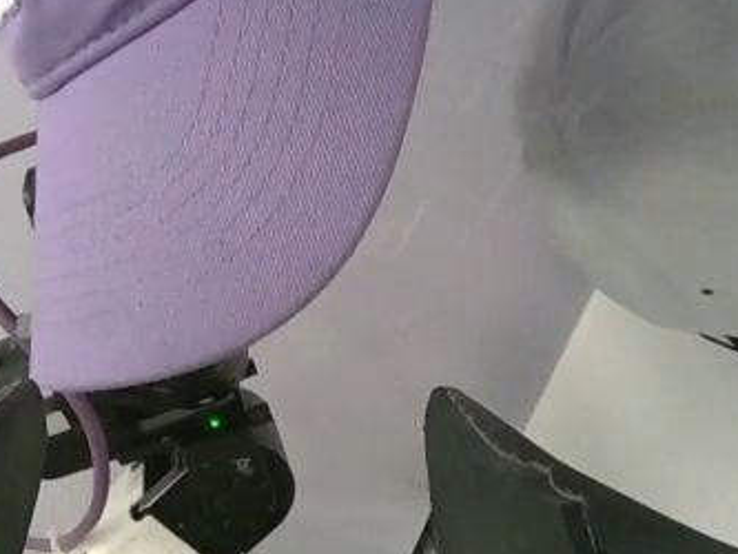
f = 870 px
<question>From this vantage point, how far off is pixel <411, 213> (cm)?</question>
<answer>It's about 70.8 cm away.</answer>
<question>For pixel <140, 515> and pixel <732, 25>, which is farther from the camera?</question>
<answer>Pixel <140, 515>.</answer>
<question>Checking: how far is pixel <482, 391> from my camera right now (cm)?</question>
<answer>Looks like 80.4 cm.</answer>
<question>Roughly how far is pixel <482, 391> from pixel <508, 89> in the actual scene (cm)?</question>
<answer>I get 27.7 cm.</answer>
<question>Farther one, pixel <473, 78> or pixel <60, 351>?</question>
<answer>Pixel <473, 78> is further.</answer>
<question>does the camera sit more than 150 cm from pixel <508, 89>
Yes or no?</question>
<answer>No</answer>
